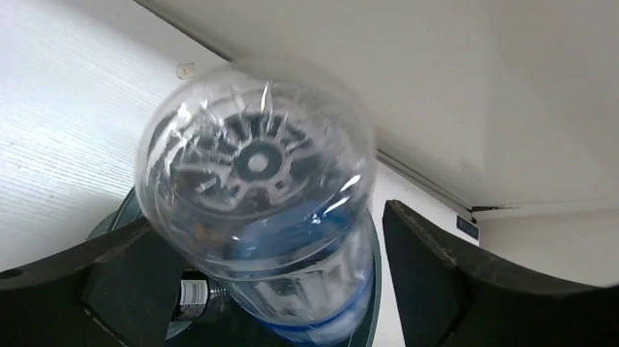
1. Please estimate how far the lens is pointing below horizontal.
47°
